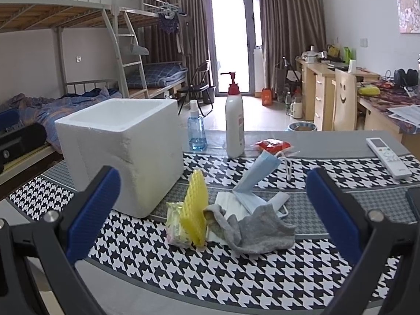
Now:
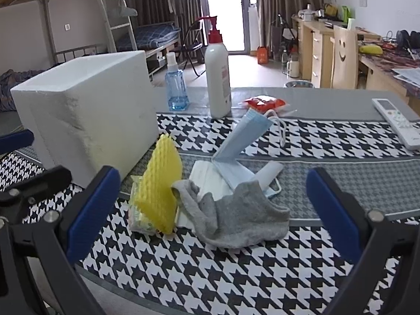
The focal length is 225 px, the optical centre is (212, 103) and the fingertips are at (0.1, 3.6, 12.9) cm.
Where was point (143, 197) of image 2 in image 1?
[187, 216]
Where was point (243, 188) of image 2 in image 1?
[260, 209]
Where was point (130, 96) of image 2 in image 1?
[165, 138]
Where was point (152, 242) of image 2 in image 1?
[187, 253]
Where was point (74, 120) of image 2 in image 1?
[126, 155]
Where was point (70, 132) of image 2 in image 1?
[120, 165]
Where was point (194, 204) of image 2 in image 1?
[225, 221]
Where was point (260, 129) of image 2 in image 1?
[271, 167]
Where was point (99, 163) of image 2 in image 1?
[140, 190]
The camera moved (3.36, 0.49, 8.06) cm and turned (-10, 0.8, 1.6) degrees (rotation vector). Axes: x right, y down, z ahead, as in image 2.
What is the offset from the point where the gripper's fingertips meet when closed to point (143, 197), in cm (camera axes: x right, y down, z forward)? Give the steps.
In image 1: (187, 216)
Lens distortion: too large to triangulate
Estimated depth ~ 19.3 cm
Right of the camera ~ -6.6 cm
Down from the camera ~ 8.9 cm
From the fingertips = (right, down, depth) - fingertips = (-6.6, 8.9, 19.3) - (0.1, 3.6, 12.9) = (-6.7, 5.3, 6.4) cm
Between the fingers? no
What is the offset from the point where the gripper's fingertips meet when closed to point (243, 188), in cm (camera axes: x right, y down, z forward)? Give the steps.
In image 1: (260, 209)
Lens distortion: too large to triangulate
Estimated depth ~ 22.0 cm
Right of the camera ~ 3.2 cm
Down from the camera ~ 8.7 cm
From the fingertips = (right, down, depth) - fingertips = (3.2, 8.7, 22.0) - (0.1, 3.6, 12.9) = (3.1, 5.1, 9.1) cm
Between the fingers? no
